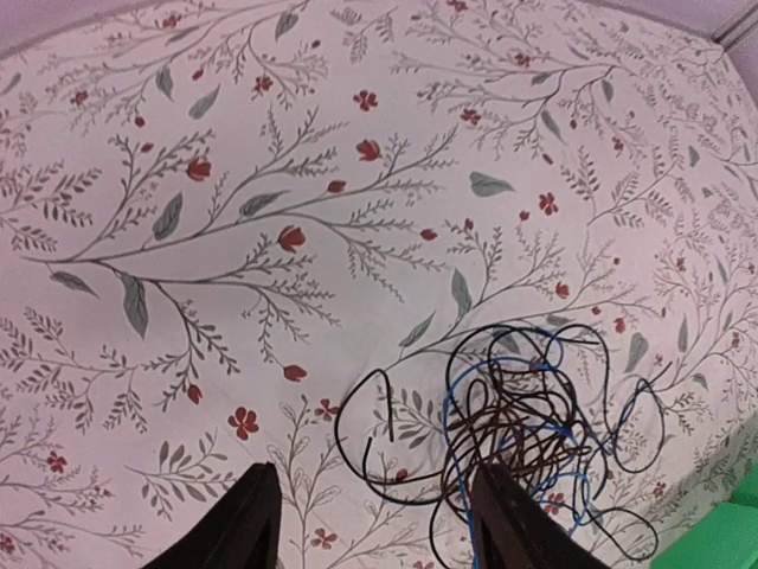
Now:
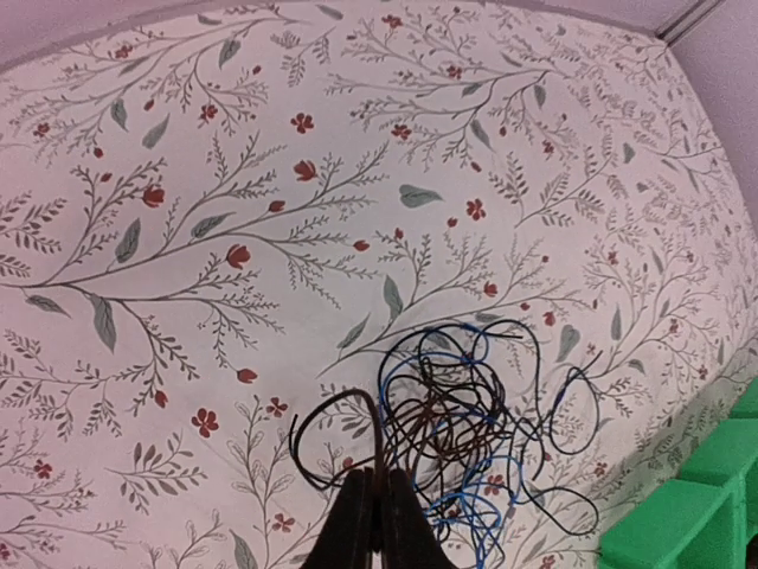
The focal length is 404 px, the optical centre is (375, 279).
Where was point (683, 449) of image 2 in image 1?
[738, 471]
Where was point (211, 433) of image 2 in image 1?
[249, 435]
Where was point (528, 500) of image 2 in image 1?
[589, 521]
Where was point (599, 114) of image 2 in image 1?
[665, 114]
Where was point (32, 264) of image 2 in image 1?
[60, 238]
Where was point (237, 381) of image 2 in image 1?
[283, 378]
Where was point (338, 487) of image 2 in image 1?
[389, 501]
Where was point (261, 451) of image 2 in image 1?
[305, 458]
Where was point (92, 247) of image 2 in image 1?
[128, 221]
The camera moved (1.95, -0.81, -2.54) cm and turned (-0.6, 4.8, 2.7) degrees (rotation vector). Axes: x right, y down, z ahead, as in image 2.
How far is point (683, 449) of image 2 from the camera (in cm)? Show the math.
In image 1: (738, 471)
Lens distortion: too large to triangulate
Depth ≈ 29.8 cm
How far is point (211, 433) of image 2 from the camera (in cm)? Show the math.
In image 1: (249, 435)
Lens distortion: too large to triangulate
Depth ≈ 21.9 cm
